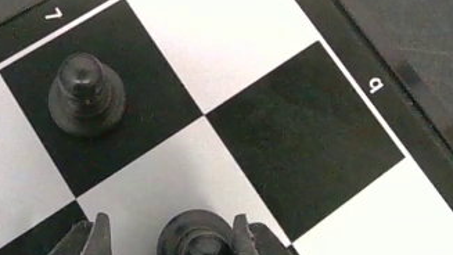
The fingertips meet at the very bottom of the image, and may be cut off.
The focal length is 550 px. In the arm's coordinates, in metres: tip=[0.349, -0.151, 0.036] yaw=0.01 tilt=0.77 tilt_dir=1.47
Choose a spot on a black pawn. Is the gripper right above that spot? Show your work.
Black pawn: pixel (196, 252)
Spot straight below the gripper: (173, 252)
Offset right in the image ≈ 0.003 m
Offset up in the image ≈ 0.001 m
Image right, in the arm's axes = (cos(yaw), sin(yaw)) = (cos(0.01), sin(0.01)) = (1.000, 0.010)
Image up, in the arm's axes = (-sin(yaw), cos(yaw)) = (-0.010, 1.000)
Move = offset right · image right + offset up · image up = 0.003 · (1.000, 0.010) + 0.001 · (-0.010, 1.000) = (0.003, 0.001) m
Target = tip + move = (0.349, -0.151) + (0.003, 0.001) = (0.352, -0.150) m
Length of the move = √(0.003² + 0.001²) = 0.003 m
Lined up (within 0.02 m)? 0.003 < 0.02, so yes
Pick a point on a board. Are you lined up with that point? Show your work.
Board: pixel (237, 6)
Spot straight below the gripper: (173, 252)
Offset right in the image ≈ 0.016 m
Offset up in the image ≈ 0.053 m
Image right, in the arm's axes = (cos(yaw), sin(yaw)) = (cos(0.01), sin(0.01)) = (1.000, 0.010)
Image up, in the arm's axes = (-sin(yaw), cos(yaw)) = (-0.010, 1.000)
Move = offset right · image right + offset up · image up = 0.016 · (1.000, 0.010) + 0.053 · (-0.010, 1.000) = (0.015, 0.053) m
Target = tip + move = (0.349, -0.151) + (0.015, 0.053) = (0.364, -0.098) m
Length of the move = √(0.015² + 0.053²) = 0.055 m
Lined up (within 0.02 m)? 0.055 ≥ 0.02, so no
